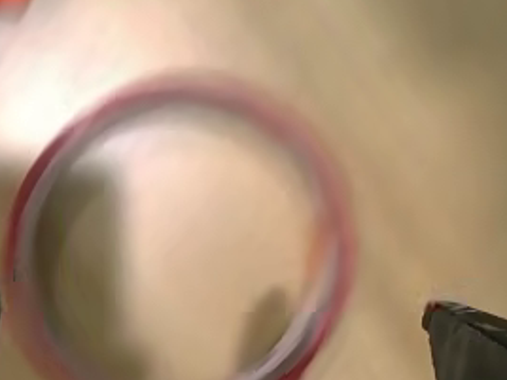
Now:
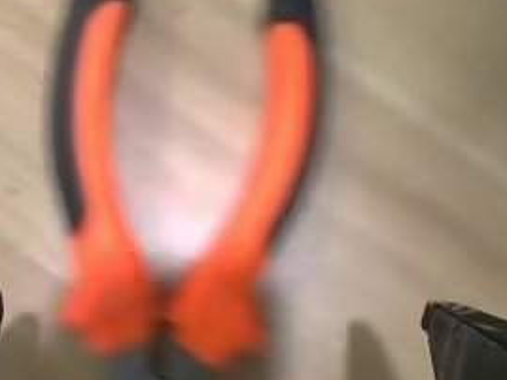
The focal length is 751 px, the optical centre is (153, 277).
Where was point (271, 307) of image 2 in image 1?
out of view
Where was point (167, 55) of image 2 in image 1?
out of view
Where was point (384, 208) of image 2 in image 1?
out of view
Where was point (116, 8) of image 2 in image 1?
out of view
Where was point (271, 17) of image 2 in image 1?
out of view
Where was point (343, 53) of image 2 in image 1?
out of view
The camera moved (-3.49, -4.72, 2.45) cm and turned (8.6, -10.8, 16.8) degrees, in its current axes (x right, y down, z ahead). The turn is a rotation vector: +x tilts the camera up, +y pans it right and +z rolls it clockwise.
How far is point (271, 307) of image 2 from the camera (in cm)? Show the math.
Same point in image 1: out of view, so can't triangulate
Depth ≈ 16.9 cm
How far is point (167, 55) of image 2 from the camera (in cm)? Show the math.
Same point in image 1: out of view, so can't triangulate
Depth ≈ 17.4 cm
